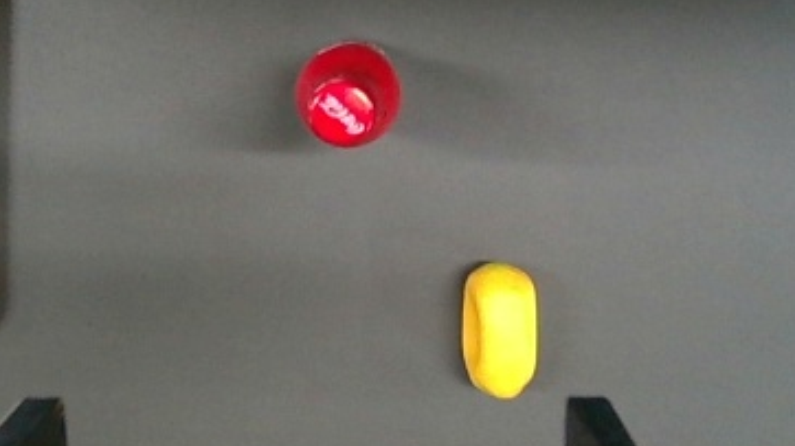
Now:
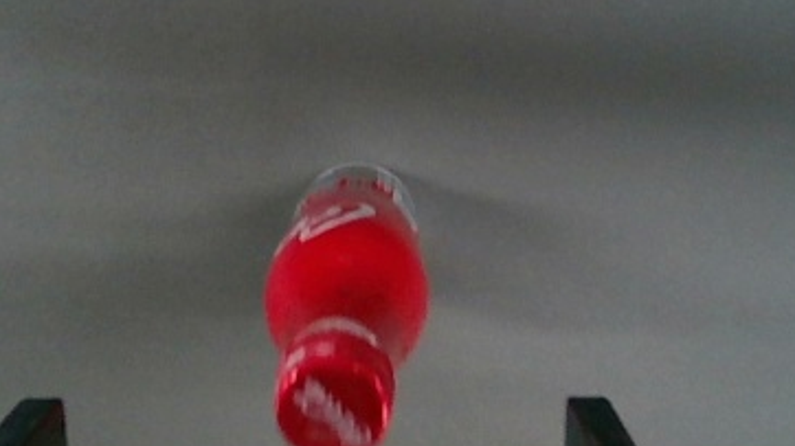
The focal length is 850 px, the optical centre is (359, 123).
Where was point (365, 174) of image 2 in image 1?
[360, 43]
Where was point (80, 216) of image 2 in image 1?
[155, 78]
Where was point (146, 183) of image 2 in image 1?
[202, 54]
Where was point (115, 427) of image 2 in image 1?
[179, 233]
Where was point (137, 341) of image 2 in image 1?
[195, 170]
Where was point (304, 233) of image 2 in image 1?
[320, 54]
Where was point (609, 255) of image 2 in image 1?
[533, 104]
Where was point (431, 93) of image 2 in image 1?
out of view
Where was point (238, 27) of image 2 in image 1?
out of view
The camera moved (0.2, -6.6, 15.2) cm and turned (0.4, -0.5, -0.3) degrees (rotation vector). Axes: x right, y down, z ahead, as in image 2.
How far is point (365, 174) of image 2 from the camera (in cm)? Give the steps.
Match in image 1: (360, 43)
Lens distortion: small
Corrected for the turn = (360, 43) rotated by (-0.4, 0.5, 0.3) degrees = (368, 49)
Disparity in y = 49 - 174 = -125 px
Pixels from centre = 49 - 123 = -74 px
Depth = (focal length * move down - pixels from centre * move ahead) / disparity = (850 * (-6.6) - (-74) * 15.2) / (-125) = (-5610 - (-1124.8)) / (-125) = -4485.2 / (-125) = 35.9 cm
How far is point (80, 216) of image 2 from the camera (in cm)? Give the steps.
Match in image 1: (155, 78)
Lens distortion: small
Corrected for the turn = (155, 78) rotated by (-0.4, 0.5, 0.3) degrees = (163, 83)
Disparity in y = 83 - 216 = -133 px
Pixels from centre = 83 - 123 = -40 px
Depth = (focal length * move down - pixels from centre * move ahead) / disparity = (850 * (-6.6) - (-40) * 15.2) / (-133) = (-5610 - (-608)) / (-133) = -5002 / (-133) = 37.6 cm
